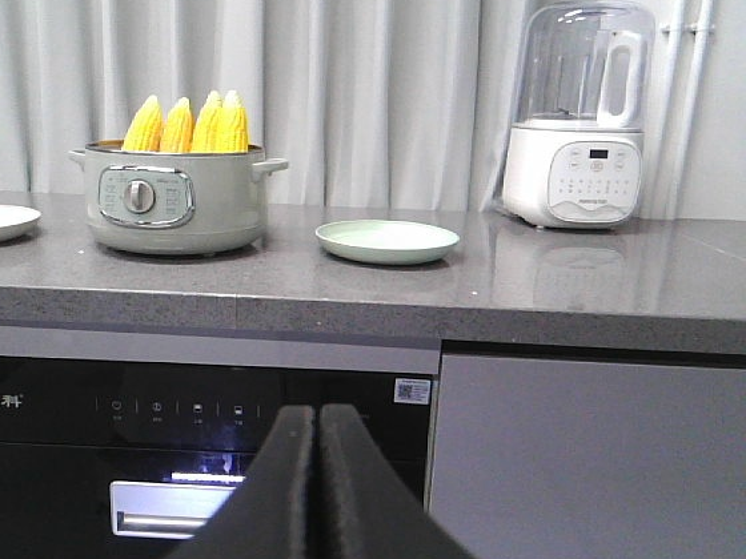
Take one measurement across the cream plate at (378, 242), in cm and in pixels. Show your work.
True span ≈ 18.4 cm
Edge pixels: (320, 242), (457, 242)
Apparent span = 457 − 320 = 137 px
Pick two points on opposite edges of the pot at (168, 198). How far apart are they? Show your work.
True span ≈ 23.1 cm
Edge pixels: (86, 194), (266, 203)
Apparent span = √((266 − 86)² + (203 − 194)²) = 180 px
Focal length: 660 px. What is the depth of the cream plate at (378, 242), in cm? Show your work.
Depth = focal length × true span ÷ apparent span = 660 × 18.4 ÷ 137 = 88.6 cm
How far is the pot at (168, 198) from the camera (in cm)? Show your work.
Depth = focal length × true span ÷ apparent span = 660 × 23.1 ÷ 180 = 84.7 cm
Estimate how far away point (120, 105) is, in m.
1.284
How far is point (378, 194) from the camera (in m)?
1.315
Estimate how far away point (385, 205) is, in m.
1.322
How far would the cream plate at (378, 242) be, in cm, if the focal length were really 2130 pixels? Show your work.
Depth = focal length × true span ÷ apparent span = 2130 × 18.4 ÷ 137 = 286.1 cm
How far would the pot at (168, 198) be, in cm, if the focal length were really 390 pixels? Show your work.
Depth = focal length × true span ÷ apparent span = 390 × 23.1 ÷ 180 = 50.0 cm
